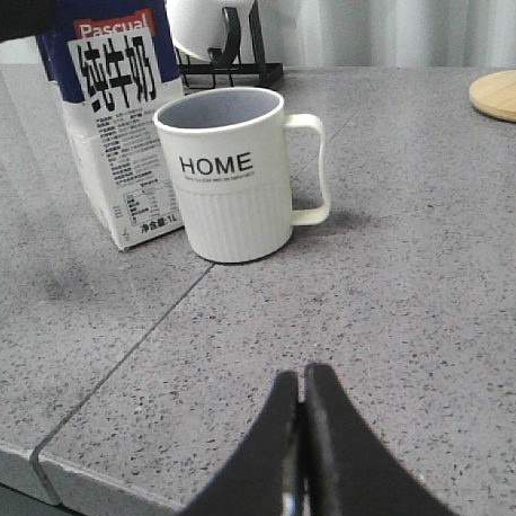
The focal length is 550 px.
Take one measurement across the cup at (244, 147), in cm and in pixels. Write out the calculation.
True span ≈ 11.6 cm
Edge pixels: (227, 88), (275, 251)
Span in pixels = √((275 - 227)² + (251 - 88)²) = 170 px
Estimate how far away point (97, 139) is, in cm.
36.3
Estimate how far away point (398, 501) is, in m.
0.068
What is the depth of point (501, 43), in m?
0.684
